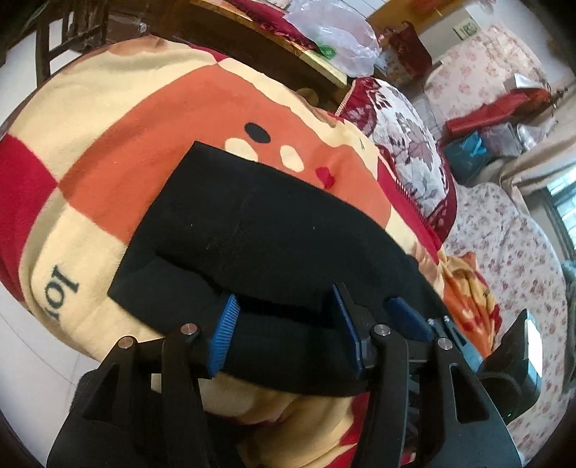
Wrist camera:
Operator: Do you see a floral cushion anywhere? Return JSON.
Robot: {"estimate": true}
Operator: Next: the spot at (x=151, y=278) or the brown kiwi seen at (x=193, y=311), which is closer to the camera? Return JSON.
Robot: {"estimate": null}
